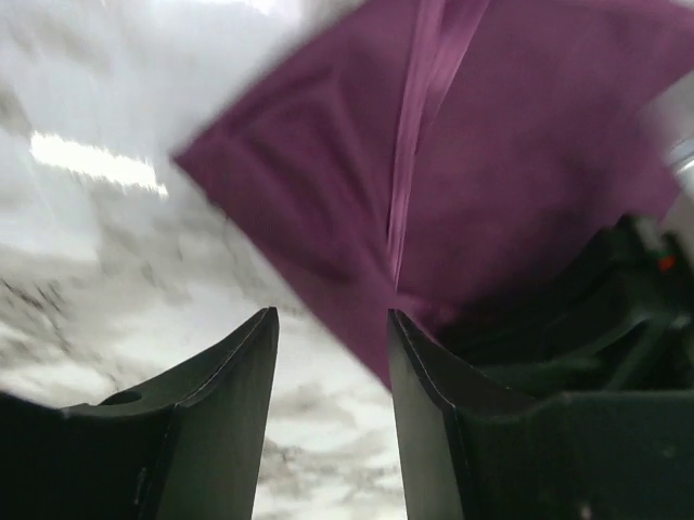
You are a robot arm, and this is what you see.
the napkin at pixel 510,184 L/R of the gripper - right
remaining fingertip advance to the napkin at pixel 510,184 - 0.078 m
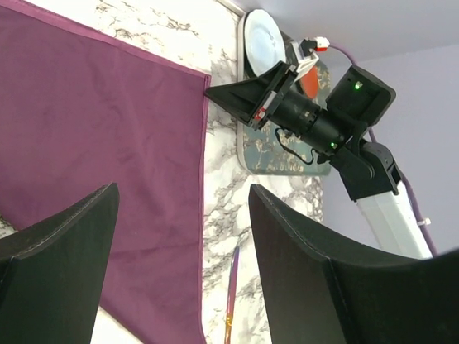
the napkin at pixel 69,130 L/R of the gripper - left
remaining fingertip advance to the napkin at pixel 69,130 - 0.152 m
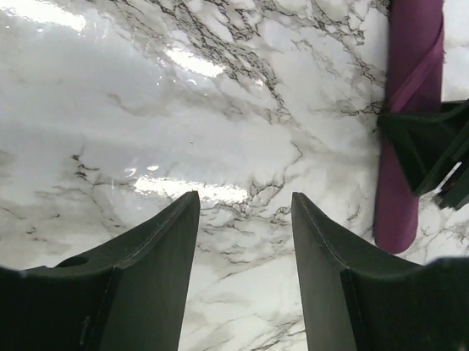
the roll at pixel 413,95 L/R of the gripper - right
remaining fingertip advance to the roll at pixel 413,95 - 0.132 m
